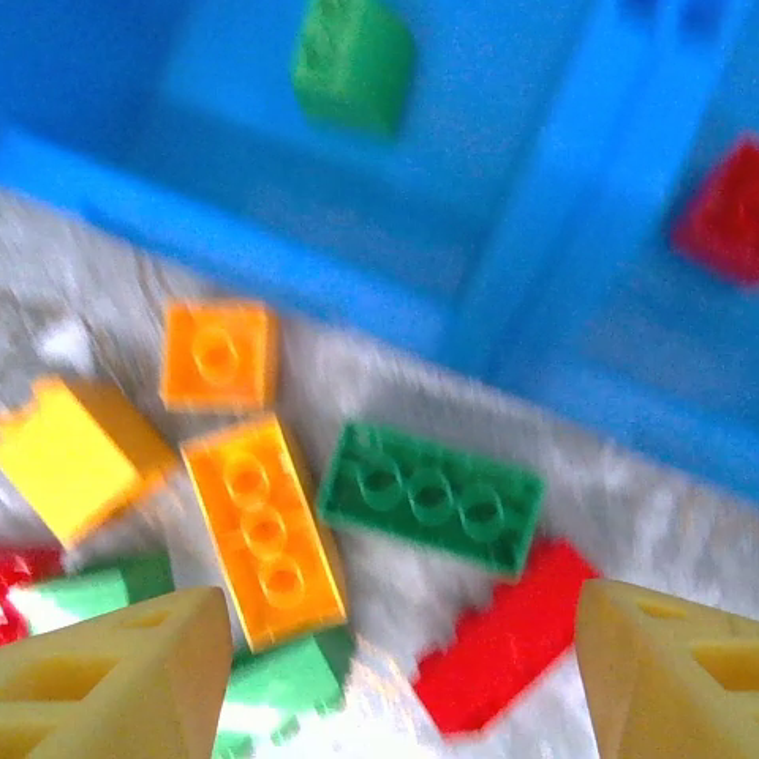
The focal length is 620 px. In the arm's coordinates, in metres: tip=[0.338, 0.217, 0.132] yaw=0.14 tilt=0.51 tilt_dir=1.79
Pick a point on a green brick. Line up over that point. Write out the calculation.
Green brick: pixel (397, 483)
Where the gripper would land: (417, 519)
Offset right in the picture ≈ -0.006 m
Offset up in the picture ≈ 0.011 m
Picture right, in the arm's axes = (cos(yaw), sin(yaw)) = (cos(0.14), sin(0.14)) = (0.990, 0.140)
Picture up, in the arm's axes = (-sin(yaw), cos(yaw)) = (-0.140, 0.990)
Move = offset right × picture right + offset up × picture up = -0.006 × (0.990, 0.140) + 0.011 × (-0.140, 0.990) = (-0.007, 0.010) m
New position = tip + move = (0.338, 0.217) + (-0.007, 0.010) = (0.331, 0.227) m
Length of the move = √((-0.007)² + 0.010²) = 0.012 m
Already lined up (within 0.02 m)? 0.012 < 0.02, so yes
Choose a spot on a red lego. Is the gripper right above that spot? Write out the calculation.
Red lego: pixel (509, 641)
Where the gripper would land: (417, 519)
Offset right in the picture ≈ 0.026 m
Offset up in the picture ≈ -0.034 m
Picture right, in the arm's axes = (cos(yaw), sin(yaw)) = (cos(0.14), sin(0.14)) = (0.990, 0.140)
Picture up, in the arm's axes = (-sin(yaw), cos(yaw)) = (-0.140, 0.990)
Move = offset right × picture right + offset up × picture up = 0.026 × (0.990, 0.140) + (-0.034) × (-0.140, 0.990) = (0.030, -0.030) m
New position = tip + move = (0.338, 0.217) + (0.030, -0.030) = (0.368, 0.187) m
Length of the move = √(0.030² + (-0.030)²) = 0.042 m
Lined up (within 0.02 m)? 0.042 ≥ 0.02, so no
